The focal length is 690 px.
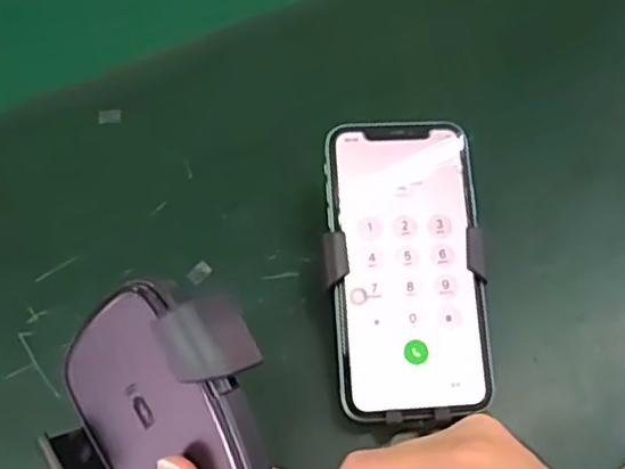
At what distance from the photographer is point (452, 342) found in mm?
341

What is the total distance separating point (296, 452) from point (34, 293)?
0.531 ft

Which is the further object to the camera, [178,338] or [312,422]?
[312,422]

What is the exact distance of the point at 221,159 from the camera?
41.1 centimetres

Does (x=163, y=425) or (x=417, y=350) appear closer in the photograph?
(x=163, y=425)

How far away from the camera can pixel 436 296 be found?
1.134ft

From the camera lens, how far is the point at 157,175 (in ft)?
1.331

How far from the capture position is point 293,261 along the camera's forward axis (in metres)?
0.386

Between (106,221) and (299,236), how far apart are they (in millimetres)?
109

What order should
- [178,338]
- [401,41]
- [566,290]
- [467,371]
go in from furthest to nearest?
[401,41], [566,290], [467,371], [178,338]

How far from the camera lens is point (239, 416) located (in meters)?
0.236

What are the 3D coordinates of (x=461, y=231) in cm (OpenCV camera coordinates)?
(7.5, -0.1, 34.9)

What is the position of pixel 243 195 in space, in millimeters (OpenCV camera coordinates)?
(-40, -23, 403)

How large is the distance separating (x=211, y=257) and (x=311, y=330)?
0.227 feet

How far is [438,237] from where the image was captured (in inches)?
13.78

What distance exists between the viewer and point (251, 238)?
39.2 centimetres

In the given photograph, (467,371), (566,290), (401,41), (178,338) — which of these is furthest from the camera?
(401,41)

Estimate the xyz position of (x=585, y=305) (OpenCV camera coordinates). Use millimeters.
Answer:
(151, 39, 380)

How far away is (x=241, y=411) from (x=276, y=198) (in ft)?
0.606

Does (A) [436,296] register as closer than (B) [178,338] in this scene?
No

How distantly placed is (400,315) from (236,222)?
4.43 inches

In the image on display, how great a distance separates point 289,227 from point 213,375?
0.575 feet

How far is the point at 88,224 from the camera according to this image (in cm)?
39.1
